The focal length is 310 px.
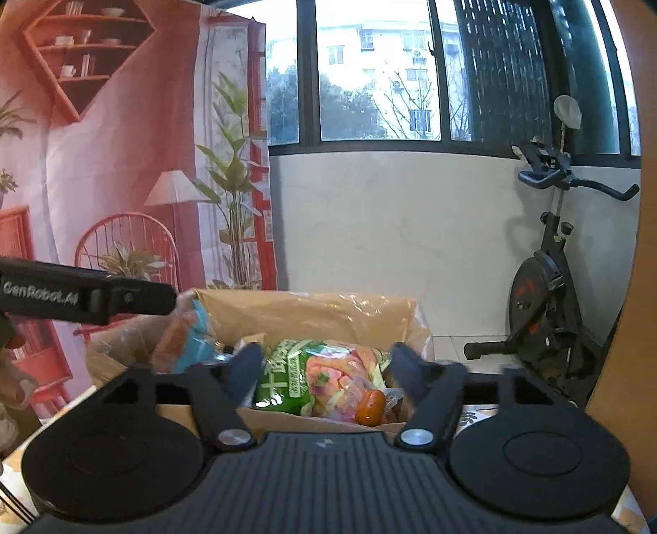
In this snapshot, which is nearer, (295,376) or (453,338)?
(295,376)

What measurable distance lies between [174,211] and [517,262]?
1.621 m

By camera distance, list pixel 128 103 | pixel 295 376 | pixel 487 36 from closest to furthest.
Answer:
pixel 295 376, pixel 128 103, pixel 487 36

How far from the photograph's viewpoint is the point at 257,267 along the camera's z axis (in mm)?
1374

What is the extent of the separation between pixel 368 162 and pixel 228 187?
2.244ft

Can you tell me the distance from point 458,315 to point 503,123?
3.639ft

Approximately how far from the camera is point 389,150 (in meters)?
1.435

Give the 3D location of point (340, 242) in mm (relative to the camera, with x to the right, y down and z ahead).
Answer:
(64, -126, 1588)

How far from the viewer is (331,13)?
1.375 meters

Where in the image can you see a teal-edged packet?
(193, 340)

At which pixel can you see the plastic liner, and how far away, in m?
(327,311), 0.347 m

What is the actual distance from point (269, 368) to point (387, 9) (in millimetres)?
1945

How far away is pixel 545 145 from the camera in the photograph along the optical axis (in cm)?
107.7

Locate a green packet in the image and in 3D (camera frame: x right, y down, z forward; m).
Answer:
(286,379), at (-0.035, 0.093, 0.245)

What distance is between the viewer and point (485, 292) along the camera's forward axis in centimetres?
151.6

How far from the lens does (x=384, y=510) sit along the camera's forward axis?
37 mm

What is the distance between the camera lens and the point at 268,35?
4.848ft

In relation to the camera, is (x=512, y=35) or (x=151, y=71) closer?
(x=151, y=71)

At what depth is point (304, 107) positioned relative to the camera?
1565 mm

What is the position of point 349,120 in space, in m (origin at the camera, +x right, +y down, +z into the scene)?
(0.113, -0.790, 1.553)
